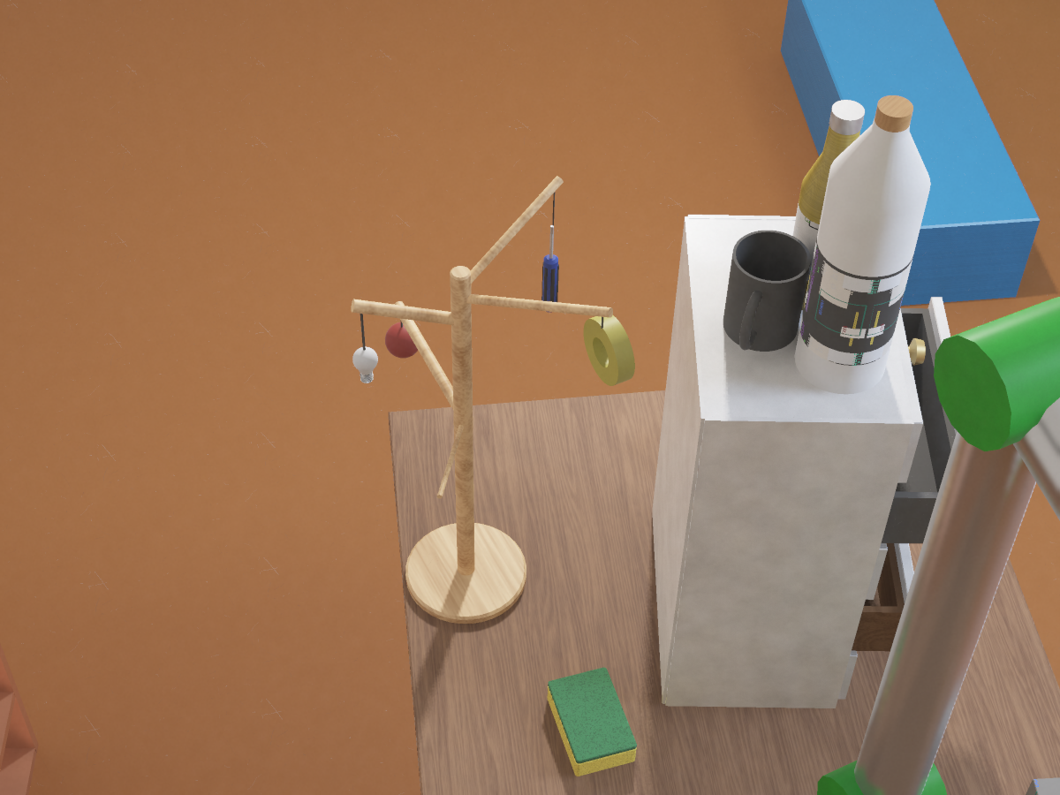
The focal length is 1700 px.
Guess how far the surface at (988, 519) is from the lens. 1.32 m.
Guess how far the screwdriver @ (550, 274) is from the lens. 1.83 m.
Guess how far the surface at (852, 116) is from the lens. 1.55 m.
